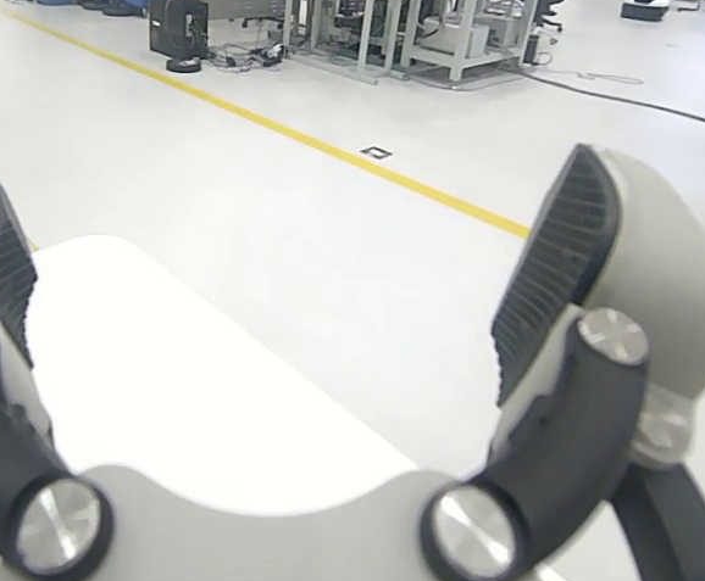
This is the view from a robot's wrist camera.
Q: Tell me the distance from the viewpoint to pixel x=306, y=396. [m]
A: Approximately 0.485 meters.
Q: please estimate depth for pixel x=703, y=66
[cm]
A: About 491.0 centimeters.
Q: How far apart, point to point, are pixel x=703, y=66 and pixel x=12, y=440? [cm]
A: Roughly 609.4 centimeters in a straight line.
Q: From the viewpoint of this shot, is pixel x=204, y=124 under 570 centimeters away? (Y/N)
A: Y.
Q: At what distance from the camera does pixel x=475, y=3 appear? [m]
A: It's about 3.456 meters away.
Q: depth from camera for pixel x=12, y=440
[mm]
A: Pixel x=12, y=440 sits about 69 millimeters away.
